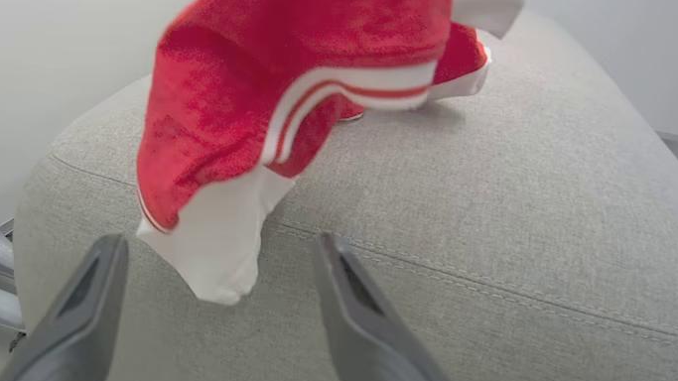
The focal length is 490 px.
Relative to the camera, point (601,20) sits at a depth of 128.3 centimeters.
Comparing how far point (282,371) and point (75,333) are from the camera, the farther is point (282,371).
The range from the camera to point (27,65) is 61.0 centimeters.
